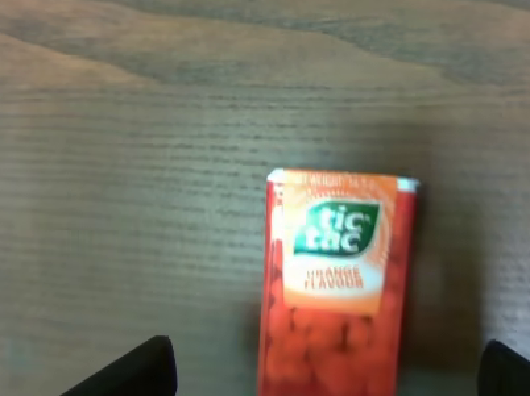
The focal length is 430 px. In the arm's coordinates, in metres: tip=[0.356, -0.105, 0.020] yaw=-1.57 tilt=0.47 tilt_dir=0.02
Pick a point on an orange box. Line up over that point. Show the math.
Orange box: pixel (334, 295)
Spot straight below the gripper: (322, 348)
Error right in the picture ≈ 0.003 m
Error up in the picture ≈ 0.014 m
Picture right, in the arm's axes = (cos(yaw), sin(yaw)) = (cos(-1.57), sin(-1.57)) = (0.001, -1.000)
Picture up, in the arm's axes = (-sin(yaw), cos(yaw)) = (1.000, 0.001)
Move = error right * picture right + error up * picture up = 0.003 * (0.001, -1.000) + 0.014 * (1.000, 0.001) = (0.014, -0.003) m
Target = tip + move = (0.356, -0.105) + (0.014, -0.003) = (0.370, -0.108) m
Distance to move = sqrt(0.014^2 + (-0.003)^2) = 0.014 m
Lined up already (within 0.02 m)? 0.014 < 0.02, so yes
